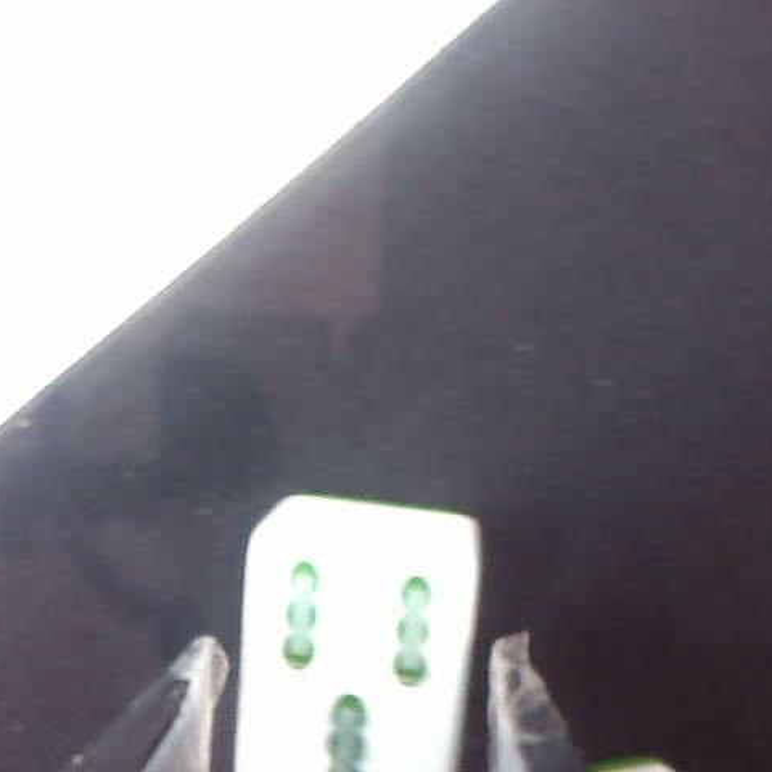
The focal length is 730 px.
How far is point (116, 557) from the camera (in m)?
0.13
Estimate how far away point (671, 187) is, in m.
0.12
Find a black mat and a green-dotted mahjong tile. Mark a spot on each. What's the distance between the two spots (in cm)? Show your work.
Black mat: at (615, 322), depth ≈ 12.0 cm
Green-dotted mahjong tile: at (361, 618), depth ≈ 10.7 cm
Difference in the image plane ≈ 6.0 cm
Depth difference = 12.0 - 10.7 = 1.3 cm
Total distance = sqrt(difference in the image plane^2 + depth difference^2) = sqrt(6.0^2 + 1.3^2) = 6.1 cm
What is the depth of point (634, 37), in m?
0.12
